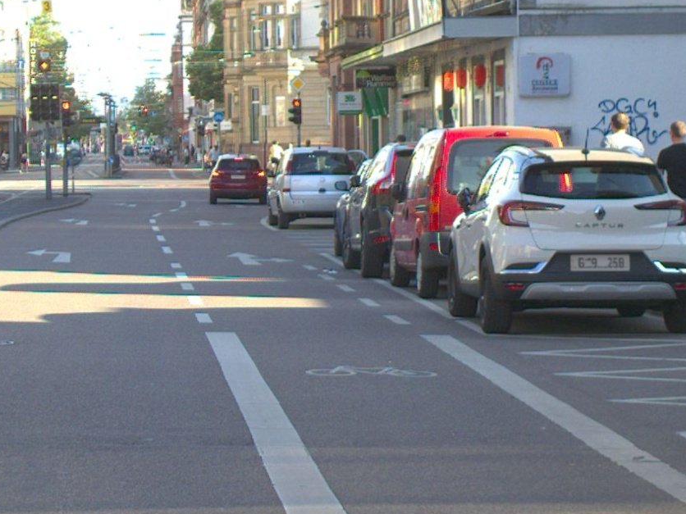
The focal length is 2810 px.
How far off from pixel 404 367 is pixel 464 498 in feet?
25.4

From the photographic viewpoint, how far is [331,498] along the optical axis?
12.6 m

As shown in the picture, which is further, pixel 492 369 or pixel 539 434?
pixel 492 369

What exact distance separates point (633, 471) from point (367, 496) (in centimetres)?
179

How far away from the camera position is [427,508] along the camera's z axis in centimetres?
1237

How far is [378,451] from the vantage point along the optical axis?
14.8 meters

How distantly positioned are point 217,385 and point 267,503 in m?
6.08

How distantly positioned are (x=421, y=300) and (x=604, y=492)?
17066 mm

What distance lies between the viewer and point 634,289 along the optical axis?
23066mm

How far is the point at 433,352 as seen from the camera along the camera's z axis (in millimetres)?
22183

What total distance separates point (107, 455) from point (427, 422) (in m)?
2.91

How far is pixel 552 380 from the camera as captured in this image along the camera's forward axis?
1967 cm

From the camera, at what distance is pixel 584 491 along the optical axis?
1325 centimetres

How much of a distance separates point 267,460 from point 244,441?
2.64 feet

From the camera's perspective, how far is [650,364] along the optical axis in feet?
70.4

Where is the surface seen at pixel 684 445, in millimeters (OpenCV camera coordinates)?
(1840, 1012, 15348)

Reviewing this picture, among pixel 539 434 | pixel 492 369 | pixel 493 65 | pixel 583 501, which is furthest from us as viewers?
pixel 493 65

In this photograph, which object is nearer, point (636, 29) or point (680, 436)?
point (680, 436)

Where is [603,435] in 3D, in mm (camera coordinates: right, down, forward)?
(1452, 990, 15857)

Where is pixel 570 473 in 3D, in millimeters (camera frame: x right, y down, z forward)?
(1118, 1058, 13982)

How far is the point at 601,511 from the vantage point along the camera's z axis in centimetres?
1219

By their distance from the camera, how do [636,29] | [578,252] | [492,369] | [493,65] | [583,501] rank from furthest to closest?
[493,65], [636,29], [578,252], [492,369], [583,501]

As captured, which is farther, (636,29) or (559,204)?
(636,29)
